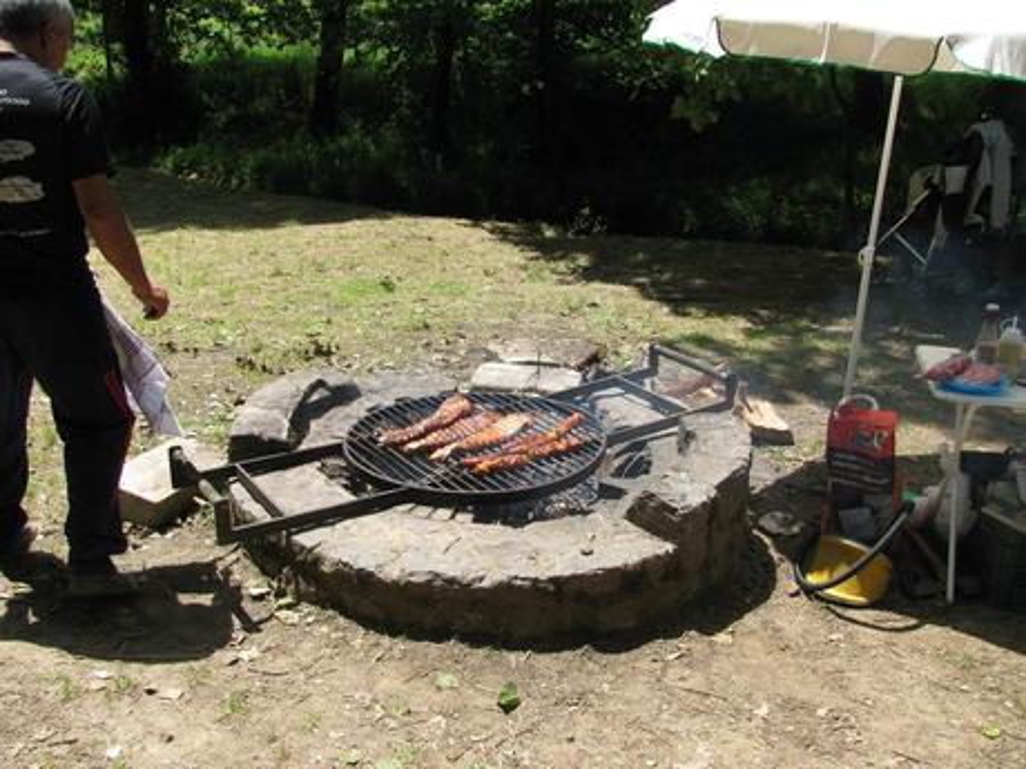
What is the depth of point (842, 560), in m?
4.254
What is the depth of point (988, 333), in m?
4.285
